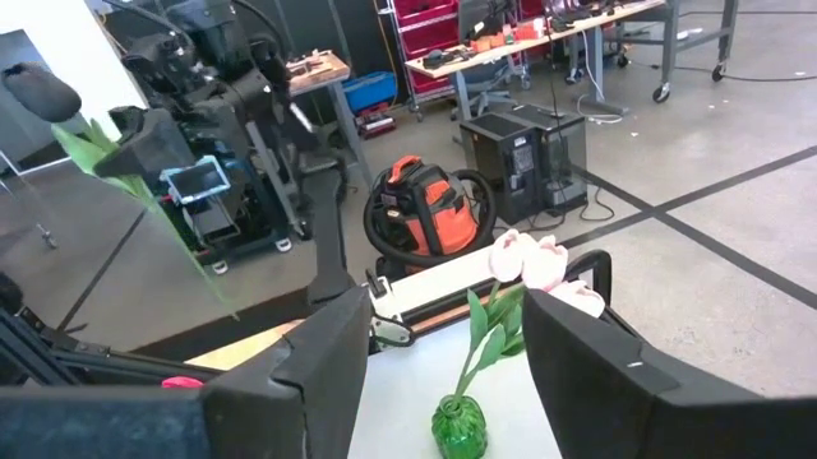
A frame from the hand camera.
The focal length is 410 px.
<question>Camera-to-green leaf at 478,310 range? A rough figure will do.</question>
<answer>37 centimeters</answer>
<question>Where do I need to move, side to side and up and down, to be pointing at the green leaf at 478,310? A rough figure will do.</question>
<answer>right: 5 centimeters, down: 14 centimeters</answer>
